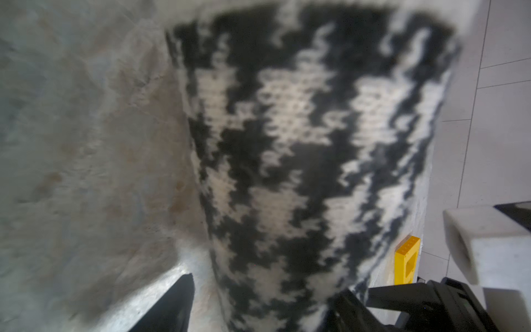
If a robot asked for the rightmost of the small yellow block at pixel <406, 255> and the black-and-white houndstooth scarf at pixel <314, 83> picked the small yellow block at pixel <406, 255>, did it make a mistake?
No.
After mirroring the image top-to-bottom, which would appear higher, the small yellow block at pixel <406, 255> or the black-and-white houndstooth scarf at pixel <314, 83>?
The small yellow block.
For an observer way out past the small yellow block at pixel <406, 255> and the black-and-white houndstooth scarf at pixel <314, 83>, facing the camera, which would be the background object, the black-and-white houndstooth scarf at pixel <314, 83> or the small yellow block at pixel <406, 255>?
The black-and-white houndstooth scarf.
If objects are stored in an array ordered by image column, with index 0 at the left, which gets the last index: the black-and-white houndstooth scarf at pixel <314, 83> or the small yellow block at pixel <406, 255>?
The small yellow block.
If the small yellow block at pixel <406, 255> and the black-and-white houndstooth scarf at pixel <314, 83> were towed in a line straight toward the camera, would the black-and-white houndstooth scarf at pixel <314, 83> be in front?
Yes.
